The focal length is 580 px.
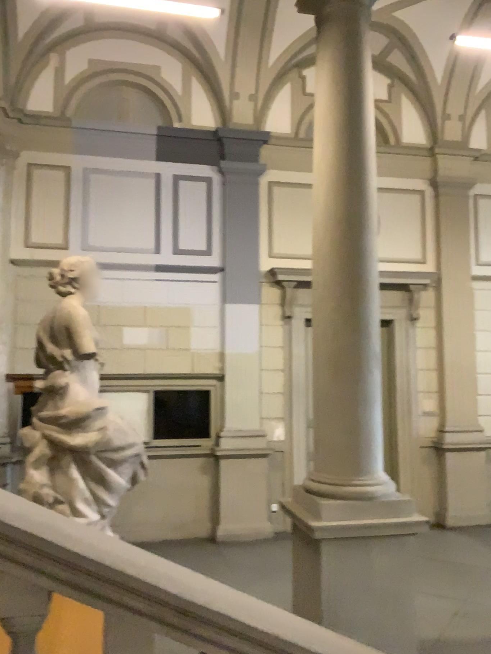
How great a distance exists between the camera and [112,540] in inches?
64.6

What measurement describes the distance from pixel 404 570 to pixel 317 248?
246cm

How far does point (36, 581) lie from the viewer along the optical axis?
149cm

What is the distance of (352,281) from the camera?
4425mm

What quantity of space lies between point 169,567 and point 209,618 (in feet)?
0.67

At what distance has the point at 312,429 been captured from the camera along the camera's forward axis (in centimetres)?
443

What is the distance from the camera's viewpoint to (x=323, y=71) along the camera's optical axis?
15.4 ft

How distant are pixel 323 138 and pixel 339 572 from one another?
3.30 meters

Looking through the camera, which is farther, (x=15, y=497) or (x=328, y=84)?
(x=328, y=84)

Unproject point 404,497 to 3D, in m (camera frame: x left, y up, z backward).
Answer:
(-1.17, -1.25, -4.25)

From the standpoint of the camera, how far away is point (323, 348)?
4.45 metres

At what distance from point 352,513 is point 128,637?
281cm

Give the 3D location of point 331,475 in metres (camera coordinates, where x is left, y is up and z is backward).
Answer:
(-0.65, -1.12, -4.36)

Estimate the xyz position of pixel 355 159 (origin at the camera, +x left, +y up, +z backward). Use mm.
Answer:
(-870, 1319, -4562)

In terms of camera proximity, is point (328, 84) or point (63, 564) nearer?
point (63, 564)

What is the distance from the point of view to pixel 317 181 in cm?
459

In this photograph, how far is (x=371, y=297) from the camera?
447 cm

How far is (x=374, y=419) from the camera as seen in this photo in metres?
4.39

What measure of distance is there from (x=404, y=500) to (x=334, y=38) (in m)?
3.62

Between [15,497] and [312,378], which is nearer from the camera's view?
[15,497]

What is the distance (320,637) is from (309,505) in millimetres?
2587
